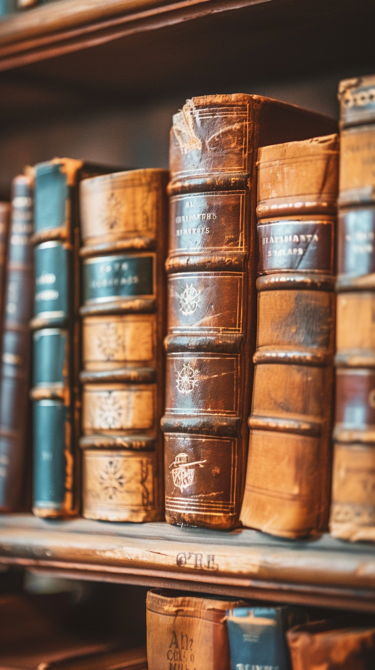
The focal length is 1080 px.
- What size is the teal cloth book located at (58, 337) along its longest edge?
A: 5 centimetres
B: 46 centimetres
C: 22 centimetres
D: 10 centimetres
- C
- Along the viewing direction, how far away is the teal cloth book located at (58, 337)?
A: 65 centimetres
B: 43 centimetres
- A
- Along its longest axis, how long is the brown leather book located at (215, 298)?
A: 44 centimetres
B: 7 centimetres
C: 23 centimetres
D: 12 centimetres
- C
